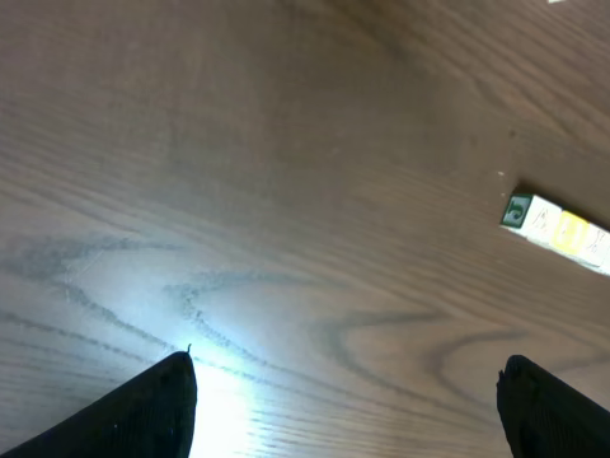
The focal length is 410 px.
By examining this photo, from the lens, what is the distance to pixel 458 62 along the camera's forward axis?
31.7 cm

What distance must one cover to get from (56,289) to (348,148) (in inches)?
8.75

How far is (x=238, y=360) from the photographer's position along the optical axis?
315mm

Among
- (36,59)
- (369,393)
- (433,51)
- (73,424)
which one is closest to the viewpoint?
(73,424)

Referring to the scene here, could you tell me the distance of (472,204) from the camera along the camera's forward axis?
1.090 ft

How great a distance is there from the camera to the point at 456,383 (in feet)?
1.14

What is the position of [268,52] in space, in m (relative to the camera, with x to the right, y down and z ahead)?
(-0.025, -0.124, 0.295)

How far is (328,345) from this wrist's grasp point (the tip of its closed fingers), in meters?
0.24

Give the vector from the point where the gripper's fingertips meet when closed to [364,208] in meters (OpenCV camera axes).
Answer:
(0.037, -0.050, 0.223)

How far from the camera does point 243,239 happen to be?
12.05 inches

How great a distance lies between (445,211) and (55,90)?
287mm

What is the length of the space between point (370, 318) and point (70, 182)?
0.764ft

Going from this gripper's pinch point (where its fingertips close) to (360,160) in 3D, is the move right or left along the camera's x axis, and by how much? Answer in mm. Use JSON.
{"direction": "right", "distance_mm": 34}

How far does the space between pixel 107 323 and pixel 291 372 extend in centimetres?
13.5

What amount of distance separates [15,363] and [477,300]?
343 millimetres

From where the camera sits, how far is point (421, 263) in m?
0.33

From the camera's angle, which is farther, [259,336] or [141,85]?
[259,336]

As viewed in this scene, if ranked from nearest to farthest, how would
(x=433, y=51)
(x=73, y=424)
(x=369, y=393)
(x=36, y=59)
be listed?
(x=73, y=424), (x=36, y=59), (x=433, y=51), (x=369, y=393)

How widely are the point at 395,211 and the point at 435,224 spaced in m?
0.04

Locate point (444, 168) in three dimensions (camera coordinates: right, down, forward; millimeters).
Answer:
(113, -49, 325)

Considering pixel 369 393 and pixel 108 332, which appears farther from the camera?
pixel 369 393

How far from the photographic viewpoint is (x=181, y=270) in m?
0.30

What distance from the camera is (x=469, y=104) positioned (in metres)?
0.32

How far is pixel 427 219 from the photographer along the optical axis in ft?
1.07

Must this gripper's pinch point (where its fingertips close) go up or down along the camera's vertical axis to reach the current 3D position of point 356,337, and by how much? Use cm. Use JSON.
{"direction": "down", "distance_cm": 5.3}

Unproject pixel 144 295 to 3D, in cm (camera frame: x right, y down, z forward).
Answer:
(-11.0, 4.6, 29.9)
